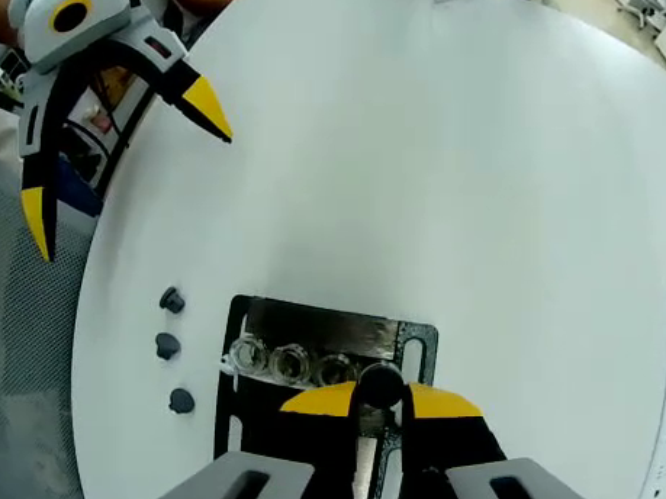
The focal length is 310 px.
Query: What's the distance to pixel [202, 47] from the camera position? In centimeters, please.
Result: I'd say 31.0 centimeters.
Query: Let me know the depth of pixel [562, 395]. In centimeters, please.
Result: Somewhere near 16.0 centimeters.
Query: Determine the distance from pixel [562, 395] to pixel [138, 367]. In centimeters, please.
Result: Close to 32.7 centimeters.
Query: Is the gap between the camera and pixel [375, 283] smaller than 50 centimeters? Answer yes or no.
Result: Yes
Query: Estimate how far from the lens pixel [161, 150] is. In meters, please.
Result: I'd say 0.260 meters.
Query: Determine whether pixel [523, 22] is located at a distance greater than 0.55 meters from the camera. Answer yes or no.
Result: No
